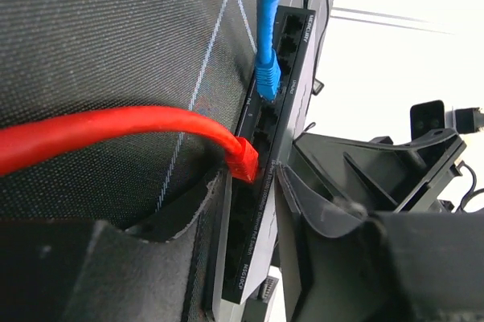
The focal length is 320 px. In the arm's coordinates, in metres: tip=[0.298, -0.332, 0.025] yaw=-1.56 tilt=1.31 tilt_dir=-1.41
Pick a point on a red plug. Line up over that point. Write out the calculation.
Red plug: pixel (243, 163)
Going straight down, the gripper lands at: (251, 172)
Offset right in the image ≈ -0.011 m
Offset up in the image ≈ 0.016 m
Image right, in the arm's axes = (cos(yaw), sin(yaw)) = (cos(-1.56), sin(-1.56)) = (0.011, -1.000)
Image up, in the arm's axes = (-sin(yaw), cos(yaw)) = (1.000, 0.011)
Move = offset right * image right + offset up * image up = -0.011 * (0.011, -1.000) + 0.016 * (1.000, 0.011) = (0.016, 0.011) m
Target = tip + move = (0.298, -0.332) + (0.016, 0.011) = (0.314, -0.321) m
Distance to move = sqrt(0.016^2 + 0.011^2) = 0.019 m
Lined up before moving (within 0.02 m)? 0.019 < 0.02, so yes
